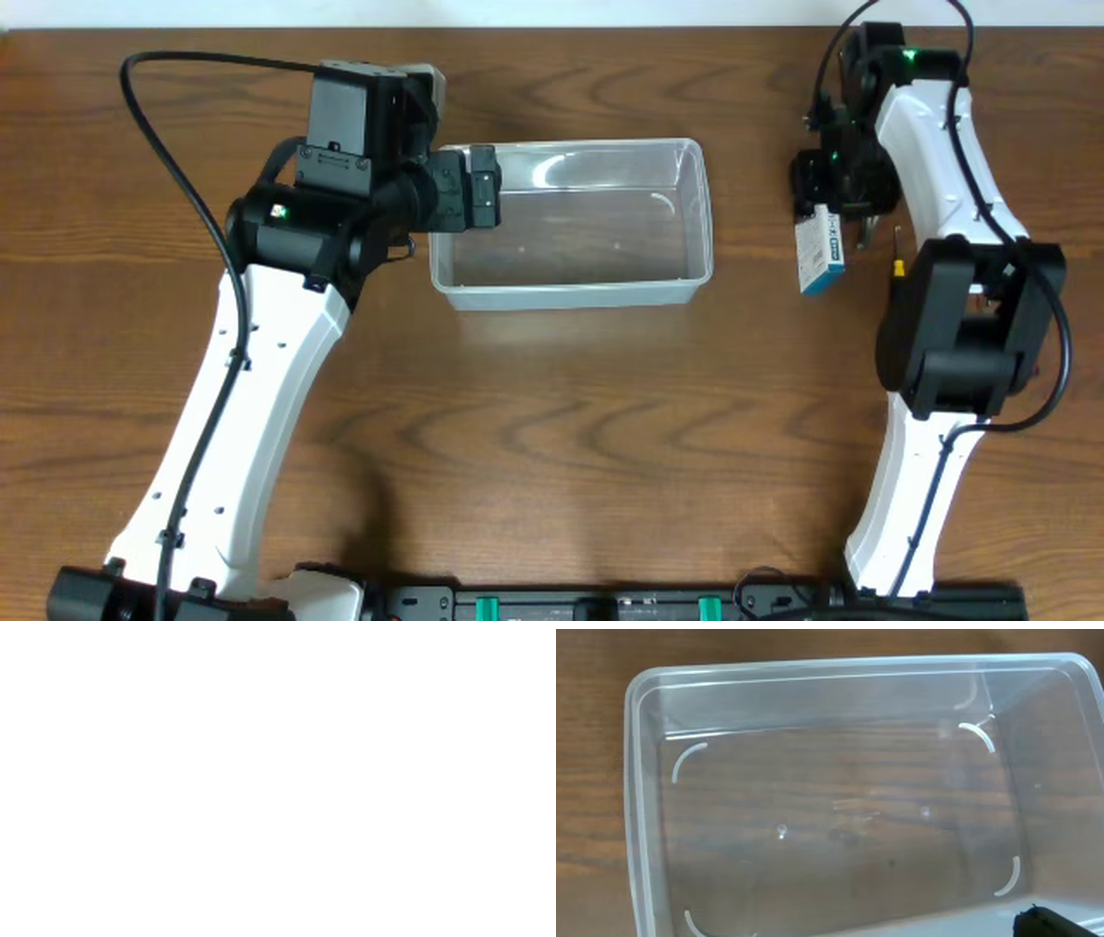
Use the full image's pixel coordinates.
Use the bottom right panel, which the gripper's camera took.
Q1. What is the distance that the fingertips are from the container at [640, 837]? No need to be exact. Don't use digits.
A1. sixteen centimetres

